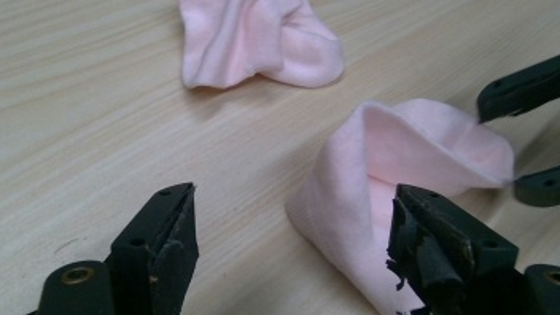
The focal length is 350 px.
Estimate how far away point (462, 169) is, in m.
0.144
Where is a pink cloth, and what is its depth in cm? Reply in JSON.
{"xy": [250, 37], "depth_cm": 17.4}
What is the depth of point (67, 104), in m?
0.160
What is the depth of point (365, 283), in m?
0.136
